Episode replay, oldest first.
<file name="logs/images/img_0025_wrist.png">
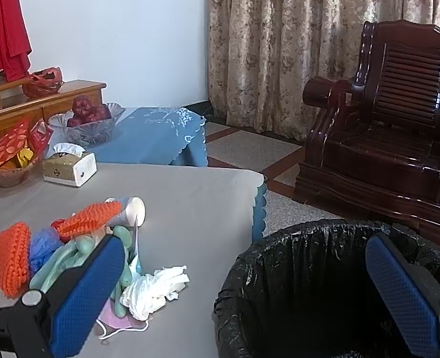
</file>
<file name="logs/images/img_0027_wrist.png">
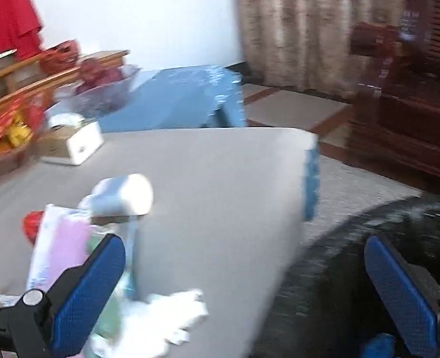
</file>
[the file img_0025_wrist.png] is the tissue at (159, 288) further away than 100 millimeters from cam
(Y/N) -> Y
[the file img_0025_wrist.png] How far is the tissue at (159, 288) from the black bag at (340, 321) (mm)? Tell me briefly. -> 334 millimeters or so.
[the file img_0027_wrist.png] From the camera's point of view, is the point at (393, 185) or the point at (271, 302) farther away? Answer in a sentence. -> I think the point at (393, 185).
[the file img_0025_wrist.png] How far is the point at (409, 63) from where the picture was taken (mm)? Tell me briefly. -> 1336 millimeters from the camera.
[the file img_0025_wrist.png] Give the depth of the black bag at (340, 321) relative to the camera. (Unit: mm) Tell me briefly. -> Estimated at 452 millimeters.
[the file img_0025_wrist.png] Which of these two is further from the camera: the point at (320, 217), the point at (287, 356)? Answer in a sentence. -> The farther one is the point at (320, 217).
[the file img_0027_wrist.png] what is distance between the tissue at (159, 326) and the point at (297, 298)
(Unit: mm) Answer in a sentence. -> They're about 104 millimeters apart.
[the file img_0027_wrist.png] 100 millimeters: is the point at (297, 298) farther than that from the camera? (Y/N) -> Y
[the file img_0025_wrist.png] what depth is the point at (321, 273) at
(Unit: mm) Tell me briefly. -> Roughly 437 millimeters.
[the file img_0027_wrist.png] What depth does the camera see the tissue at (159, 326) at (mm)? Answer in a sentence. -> The camera is 195 millimeters from the tissue at (159, 326).
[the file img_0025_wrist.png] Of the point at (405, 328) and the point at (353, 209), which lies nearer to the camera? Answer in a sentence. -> The point at (405, 328) sits closer.
